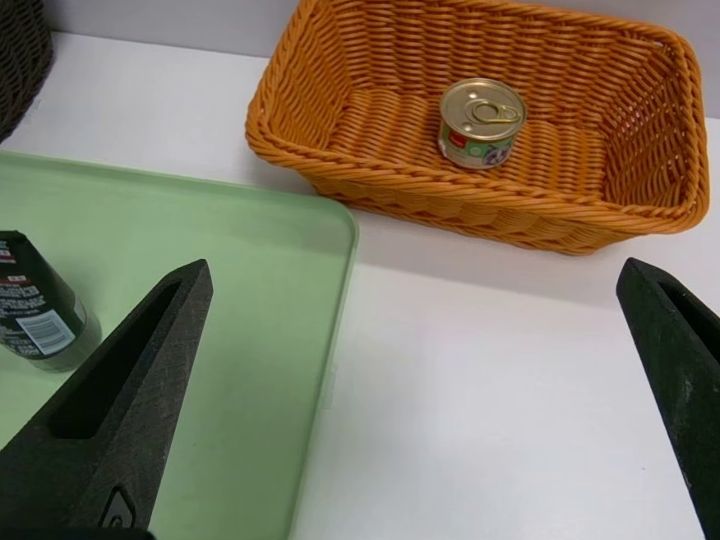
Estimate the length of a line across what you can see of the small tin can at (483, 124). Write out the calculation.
Actual size ≈ 6.2 cm
Edge pixels: (440, 122), (522, 126)
Apparent size = sqrt((522 - 440)^2 + (126 - 122)^2) = 82 px
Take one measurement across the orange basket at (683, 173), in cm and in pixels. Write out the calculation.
Actual size ≈ 29.9 cm
Edge pixels: (260, 80), (708, 156)
Apparent size = sqrt((708 - 260)^2 + (156 - 80)^2) = 454 px
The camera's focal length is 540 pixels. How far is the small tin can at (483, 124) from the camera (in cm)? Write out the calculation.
Depth = focal length * actual size / apparent size = 540 * 6.2 / 82 = 40.8 cm
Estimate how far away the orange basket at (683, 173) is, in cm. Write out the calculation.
Depth = focal length * actual size / apparent size = 540 * 29.9 / 454 = 35.6 cm
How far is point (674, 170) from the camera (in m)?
0.350
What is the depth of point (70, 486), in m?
0.064
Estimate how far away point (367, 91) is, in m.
0.472
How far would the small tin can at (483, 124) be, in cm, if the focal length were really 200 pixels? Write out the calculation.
Depth = focal length * actual size / apparent size = 200 * 6.2 / 82 = 15.1 cm
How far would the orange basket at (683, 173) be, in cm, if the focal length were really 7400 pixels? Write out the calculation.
Depth = focal length * actual size / apparent size = 7400 * 29.9 / 454 = 487.4 cm
